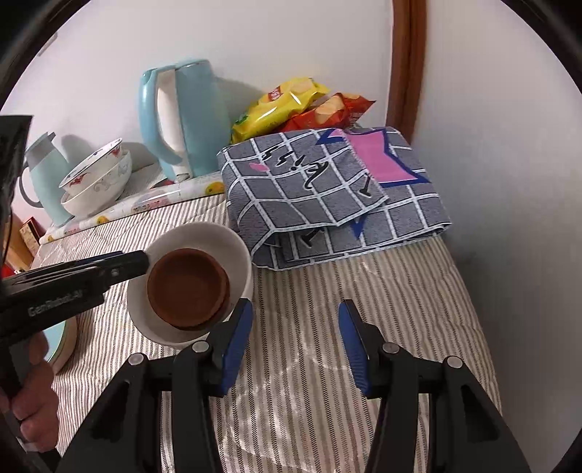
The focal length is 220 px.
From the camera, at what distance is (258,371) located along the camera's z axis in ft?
0.577

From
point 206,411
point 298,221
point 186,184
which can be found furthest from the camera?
point 186,184

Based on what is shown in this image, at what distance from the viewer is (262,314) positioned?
0.210 m

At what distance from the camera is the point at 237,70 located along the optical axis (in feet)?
1.081

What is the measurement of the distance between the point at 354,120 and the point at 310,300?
29.0 centimetres

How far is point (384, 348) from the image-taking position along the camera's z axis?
7.4 cm

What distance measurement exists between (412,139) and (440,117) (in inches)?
4.83

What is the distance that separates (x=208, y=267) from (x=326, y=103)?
27.3cm

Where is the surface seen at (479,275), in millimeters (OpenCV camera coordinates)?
(322, 49, 292)

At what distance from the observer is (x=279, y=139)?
0.269 metres

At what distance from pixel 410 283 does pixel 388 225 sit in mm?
73

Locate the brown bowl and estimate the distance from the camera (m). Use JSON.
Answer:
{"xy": [186, 284], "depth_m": 0.188}

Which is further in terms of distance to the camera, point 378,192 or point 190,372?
point 378,192

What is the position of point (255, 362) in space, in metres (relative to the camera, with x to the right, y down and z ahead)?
(-0.037, 0.102, 0.181)

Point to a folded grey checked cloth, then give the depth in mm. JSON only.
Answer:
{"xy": [327, 193], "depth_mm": 257}

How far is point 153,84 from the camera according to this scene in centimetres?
18.1

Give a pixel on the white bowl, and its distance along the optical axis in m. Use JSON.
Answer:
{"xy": [218, 240], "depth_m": 0.205}

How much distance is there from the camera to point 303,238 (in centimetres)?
24.3

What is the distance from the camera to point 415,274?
227 mm

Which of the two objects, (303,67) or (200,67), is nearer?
(200,67)
